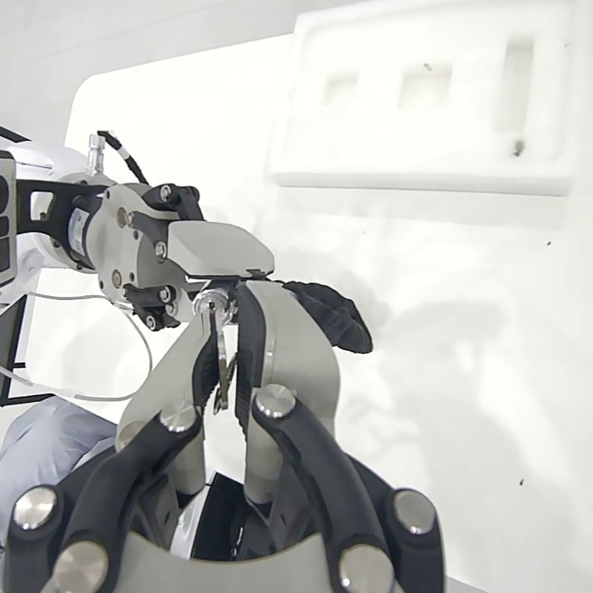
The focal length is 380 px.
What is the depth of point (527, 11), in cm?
33.5
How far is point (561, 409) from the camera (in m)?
0.33
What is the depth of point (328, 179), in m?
0.44
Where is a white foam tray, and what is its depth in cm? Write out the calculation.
Pixel: (461, 87)
Edges: (289, 75), (587, 85)
Apparent size = sqrt((587 - 289)^2 + (85 - 75)^2) = 298 px
Actual size: about 30.5 cm
Distance from the camera = focal length * actual size / apparent size = 380 * 30.5 / 298 = 38.9 cm
